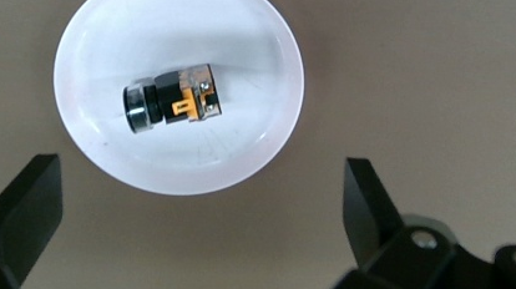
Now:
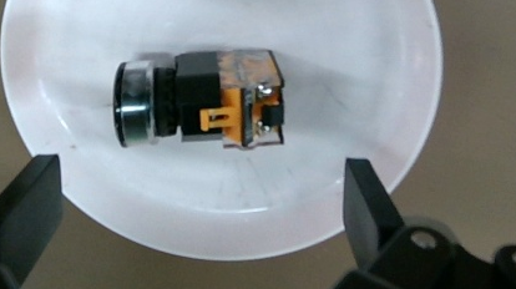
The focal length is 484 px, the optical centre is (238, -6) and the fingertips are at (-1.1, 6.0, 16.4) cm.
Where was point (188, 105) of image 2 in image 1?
[165, 102]
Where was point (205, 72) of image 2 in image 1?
[171, 83]
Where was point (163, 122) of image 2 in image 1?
[154, 115]
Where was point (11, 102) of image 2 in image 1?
[66, 123]
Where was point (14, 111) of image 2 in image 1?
[68, 128]
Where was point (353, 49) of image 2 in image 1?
[255, 54]
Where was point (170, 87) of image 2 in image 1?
[153, 95]
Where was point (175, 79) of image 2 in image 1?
[155, 90]
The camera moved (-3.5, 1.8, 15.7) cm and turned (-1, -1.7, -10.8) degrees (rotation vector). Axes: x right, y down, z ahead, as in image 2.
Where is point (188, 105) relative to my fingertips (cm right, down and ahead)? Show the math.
In image 1: (165, 102)
Lens distortion: small
Corrected for the turn = (165, 102) rotated by (1, 1.7, 10.8) degrees = (162, 79)
Shift in x = 162 - 188 = -26 px
Pixels from centre = 162 - 238 = -76 px
Depth = (focal length * move right - pixels from centre * move ahead) / shift = (484 * (-3.5) - (-76) * 15.7) / (-26) = (-1694 - (-1193.2)) / (-26) = -500.8 / (-26) = 19.3 cm
Right of the camera = (x - centre x) * depth / focal length = (188 - 238) * 19.3 / 484 = -2.0 cm
Down from the camera = (y - centre y) * depth / focal length = (105 - (-6)) * 19.3 / 484 = 4.4 cm
Offset = (right, down, depth) - fingertips = (-2.0, 4.4, 19.3) - (-1.1, 6.0, 16.4) = (-0.9, -1.6, 2.9) cm
Between the fingers? no
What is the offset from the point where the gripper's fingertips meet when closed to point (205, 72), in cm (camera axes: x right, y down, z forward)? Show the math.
In image 1: (171, 83)
Lens distortion: small
Corrected for the turn = (171, 83) rotated by (1, 1.7, 10.8) degrees = (171, 61)
Shift in x = 171 - 205 = -34 px
Pixels from centre = 171 - 238 = -67 px
Depth = (focal length * move right - pixels from centre * move ahead) / shift = (484 * (-3.5) - (-67) * 15.7) / (-34) = (-1694 - (-1051.9)) / (-34) = -642.1 / (-34) = 18.9 cm
Right of the camera = (x - centre x) * depth / focal length = (205 - 238) * 18.9 / 484 = -1.3 cm
Down from the camera = (y - centre y) * depth / focal length = (72 - (-6)) * 18.9 / 484 = 3.0 cm
Offset = (right, down, depth) - fingertips = (-1.3, 3.0, 18.9) - (-1.1, 6.0, 16.4) = (-0.2, -3.0, 2.5) cm
Between the fingers? no
